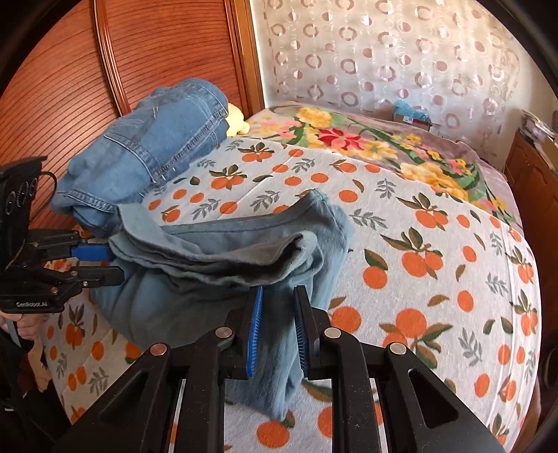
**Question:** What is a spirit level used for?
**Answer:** A spirit level is used to check whether a surface is perfectly horizontal or vertical.

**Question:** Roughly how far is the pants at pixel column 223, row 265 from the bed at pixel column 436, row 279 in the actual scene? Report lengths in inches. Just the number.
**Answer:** 6.8

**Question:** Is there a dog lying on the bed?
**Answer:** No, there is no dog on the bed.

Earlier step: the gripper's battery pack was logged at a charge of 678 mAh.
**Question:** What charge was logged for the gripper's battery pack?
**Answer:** 678 mAh

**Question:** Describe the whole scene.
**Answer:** A bed with a white cover printed with orange fruit and green leaves fills most of the view, with a brighter floral cloth at its far end. A crumpled grey-blue garment and a folded pair of jeans lie on it. Black gripper parts show at the bottom and left, and a patterned curtain hangs behind the bed.

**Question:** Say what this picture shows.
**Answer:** A black gripper reaches over a bed with a patterned cover, where blue and grey-blue clothes are lying.

